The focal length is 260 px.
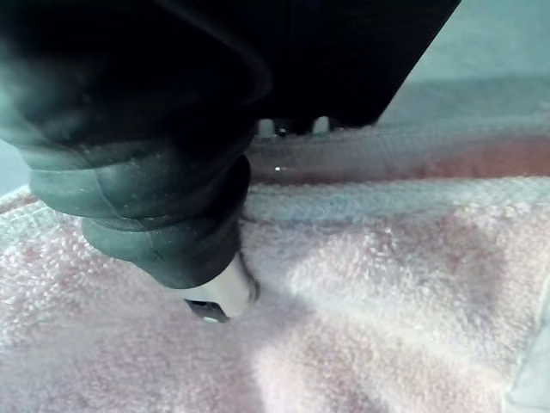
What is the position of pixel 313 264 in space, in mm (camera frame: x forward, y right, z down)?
(79, 14, 15)

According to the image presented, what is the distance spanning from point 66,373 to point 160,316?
0.120 ft

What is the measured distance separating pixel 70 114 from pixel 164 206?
0.022m

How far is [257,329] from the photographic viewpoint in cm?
10.1

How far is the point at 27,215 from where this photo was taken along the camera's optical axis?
0.242 ft

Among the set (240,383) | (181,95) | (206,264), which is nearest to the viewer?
(181,95)

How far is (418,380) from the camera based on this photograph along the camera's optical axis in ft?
0.308

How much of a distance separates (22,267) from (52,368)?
0.040m

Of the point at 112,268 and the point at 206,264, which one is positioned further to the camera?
the point at 112,268

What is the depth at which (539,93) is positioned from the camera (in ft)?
0.519

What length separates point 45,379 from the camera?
0.090 metres

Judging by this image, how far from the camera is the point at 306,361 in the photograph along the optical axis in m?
0.098

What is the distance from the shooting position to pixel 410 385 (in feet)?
0.312

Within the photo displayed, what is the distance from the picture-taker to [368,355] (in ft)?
0.310

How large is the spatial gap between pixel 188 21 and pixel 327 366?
0.355 feet

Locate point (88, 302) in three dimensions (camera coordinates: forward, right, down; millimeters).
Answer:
(89, -61, 29)

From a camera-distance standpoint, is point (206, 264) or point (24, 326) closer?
point (206, 264)

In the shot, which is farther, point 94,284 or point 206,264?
point 94,284

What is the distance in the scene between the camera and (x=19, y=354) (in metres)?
0.086

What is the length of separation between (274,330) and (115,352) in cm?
5.9

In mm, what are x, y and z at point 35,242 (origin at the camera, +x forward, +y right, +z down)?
(76, -68, 8)

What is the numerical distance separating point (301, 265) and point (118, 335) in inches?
2.85

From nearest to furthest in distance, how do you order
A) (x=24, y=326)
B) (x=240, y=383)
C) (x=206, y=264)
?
(x=206, y=264)
(x=24, y=326)
(x=240, y=383)
